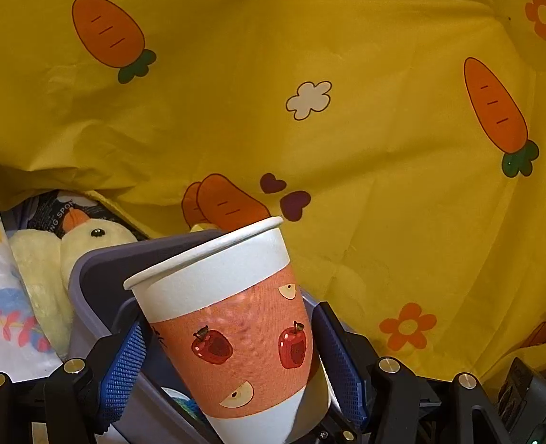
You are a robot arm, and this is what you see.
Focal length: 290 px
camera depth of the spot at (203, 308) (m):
0.082
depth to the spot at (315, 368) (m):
0.099
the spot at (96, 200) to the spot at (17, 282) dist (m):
0.283
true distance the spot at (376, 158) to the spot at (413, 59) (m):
0.156
